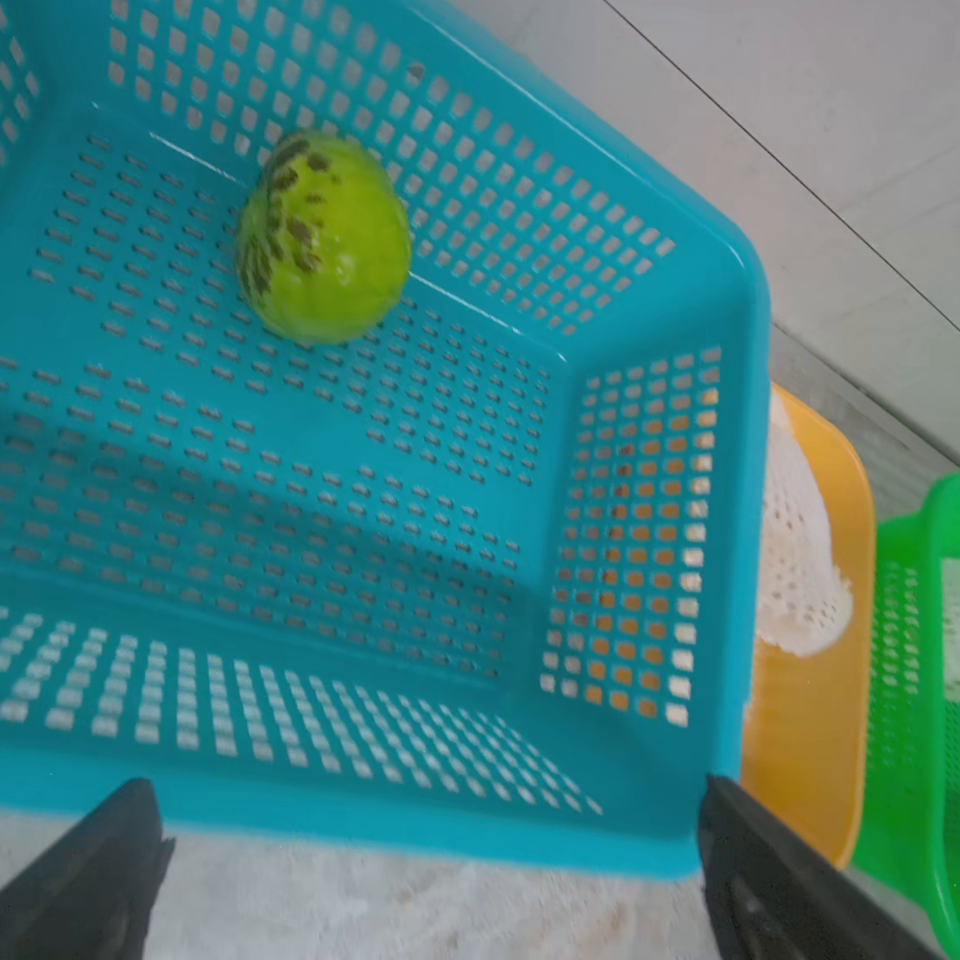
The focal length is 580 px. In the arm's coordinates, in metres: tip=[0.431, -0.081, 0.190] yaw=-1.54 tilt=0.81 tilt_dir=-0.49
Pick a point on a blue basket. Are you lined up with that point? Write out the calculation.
Blue basket: at (205, 785)
Spot straight below the gripper: (279, 699)
Gap right in the picture ≈ -0.026 m
Gap up in the picture ≈ -0.011 m
Picture right, in the arm's axes = (cos(yaw), sin(yaw)) = (cos(-1.54), sin(-1.54)) = (0.031, -1.000)
Picture up, in the arm's axes = (-sin(yaw), cos(yaw)) = (1.000, 0.031)
Move = gap right · picture right + gap up · picture up = -0.026 · (0.031, -1.000) + (-0.011) · (1.000, 0.031) = (-0.012, 0.026) m
Goal = tip + move = (0.431, -0.081) + (-0.012, 0.026) = (0.419, -0.055) m
Length of the move = √((-0.012)² + 0.026²) = 0.029 m
Lined up (within 0.02 m)? 0.029 ≥ 0.02, so no
